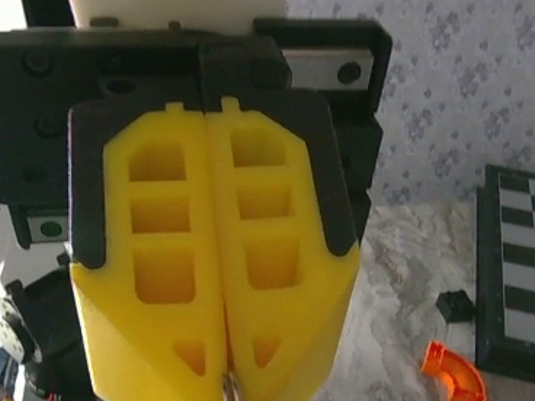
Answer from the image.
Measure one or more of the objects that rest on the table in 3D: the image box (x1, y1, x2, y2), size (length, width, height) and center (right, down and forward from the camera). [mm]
small black block: [436, 291, 475, 323], [39, 28, 20], [217, 123, 654] mm

